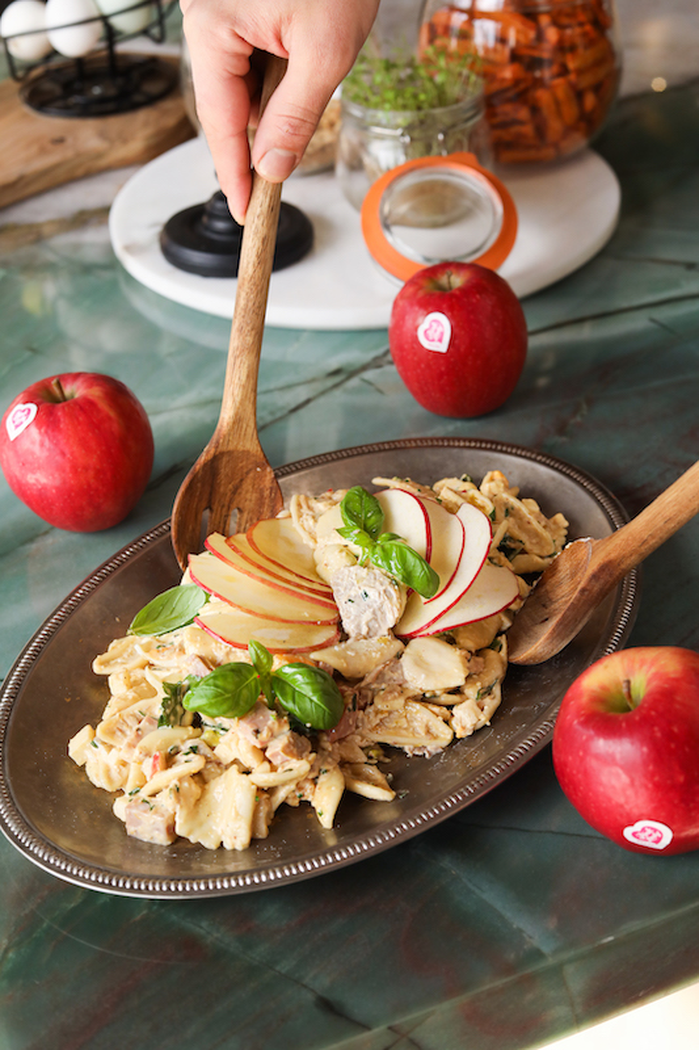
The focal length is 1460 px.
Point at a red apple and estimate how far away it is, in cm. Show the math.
Location: (458, 339)
Opposite edges: (445, 263), (471, 415)
Span in pixels = √((471 - 445)² + (415 - 263)²) = 154 px
Actual span ≈ 8.5 cm
Depth = focal length · actual span / span in pixels = 1460 · 8.5 / 154 = 80.6 cm
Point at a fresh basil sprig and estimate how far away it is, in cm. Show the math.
Location: (272, 685)
Opposite edges: (190, 685), (341, 696)
Span in pixels = √((341 - 190)² + (696 - 685)²) = 151 px
Actual span ≈ 6.4 cm
Depth = focal length · actual span / span in pixels = 1460 · 6.4 / 151 = 61.9 cm
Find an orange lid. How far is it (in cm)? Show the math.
Location: (438, 215)
Opposite edges: (362, 221), (516, 209)
Span in pixels = √((516 - 362)² + (221 - 209)²) = 154 px
Actual span ≈ 9.4 cm
Depth = focal length · actual span / span in pixels = 1460 · 9.4 / 154 = 89.1 cm
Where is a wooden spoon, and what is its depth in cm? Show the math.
Location: (235, 425)
Opposite edges: (184, 567), (282, 59)
Span in pixels = √((282 - 184)² + (567 - 59)²) = 517 px
Actual span ≈ 25.7 cm
Depth = focal length · actual span / span in pixels = 1460 · 25.7 / 517 = 72.6 cm
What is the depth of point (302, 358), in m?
0.90
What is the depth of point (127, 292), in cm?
97.3
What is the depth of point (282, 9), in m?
0.69
